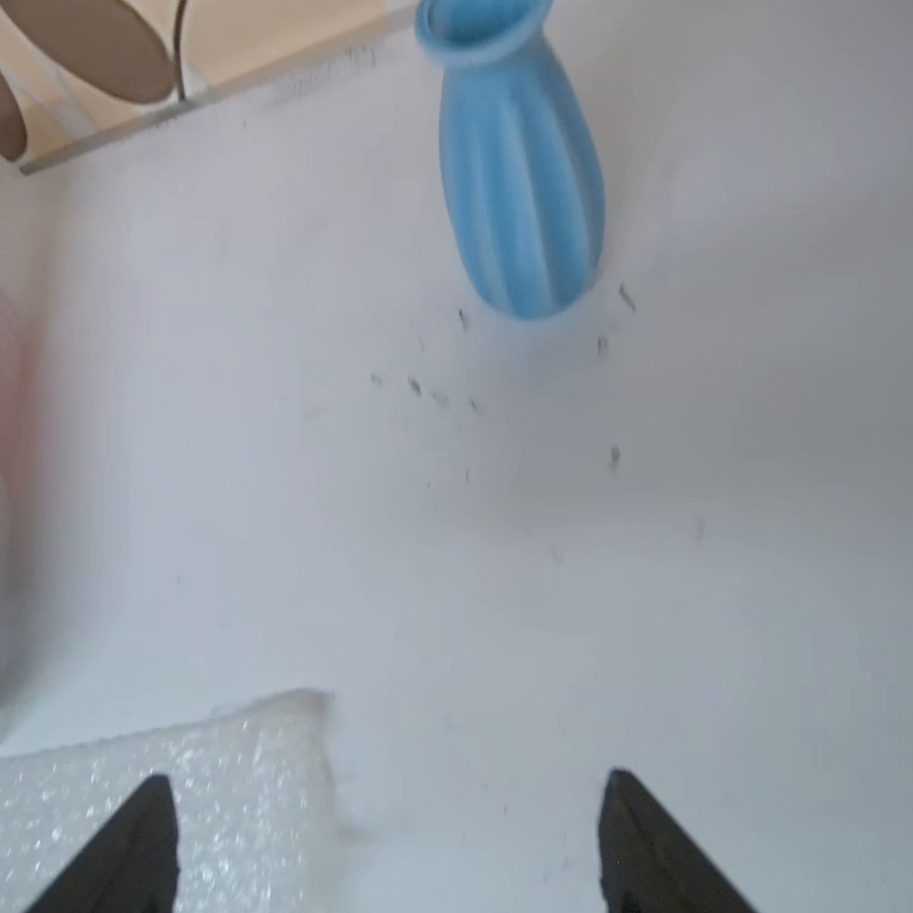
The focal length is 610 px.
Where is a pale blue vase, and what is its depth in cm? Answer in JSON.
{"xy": [524, 189], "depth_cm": 21.6}
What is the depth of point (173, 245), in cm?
38.3
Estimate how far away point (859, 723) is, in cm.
20.3
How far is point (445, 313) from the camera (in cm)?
30.3
